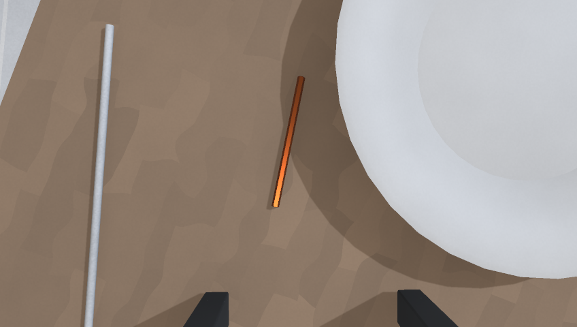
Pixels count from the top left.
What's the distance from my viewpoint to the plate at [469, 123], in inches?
6in
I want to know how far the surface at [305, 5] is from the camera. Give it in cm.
15cm
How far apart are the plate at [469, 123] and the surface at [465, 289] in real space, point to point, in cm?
7cm
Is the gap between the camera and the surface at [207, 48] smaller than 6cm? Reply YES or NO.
NO
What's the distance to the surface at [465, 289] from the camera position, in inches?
6in
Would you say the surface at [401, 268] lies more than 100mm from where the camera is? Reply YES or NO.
YES
